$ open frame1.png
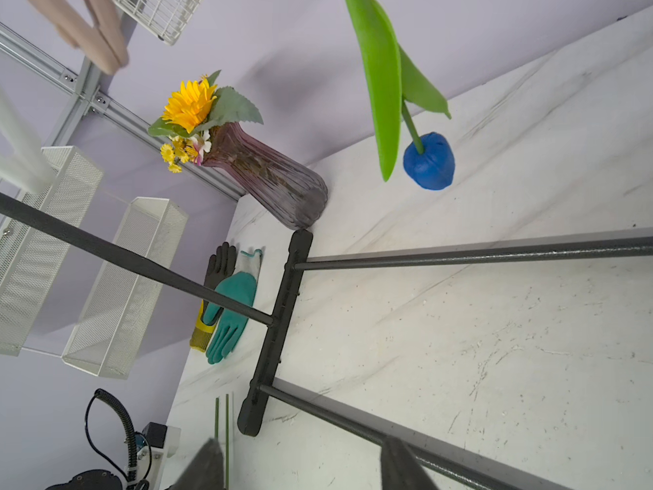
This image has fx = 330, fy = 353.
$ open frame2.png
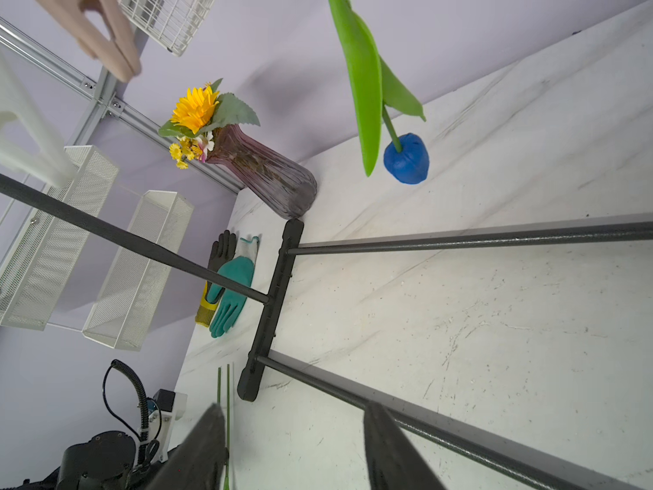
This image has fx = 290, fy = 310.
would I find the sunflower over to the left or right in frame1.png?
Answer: Left.
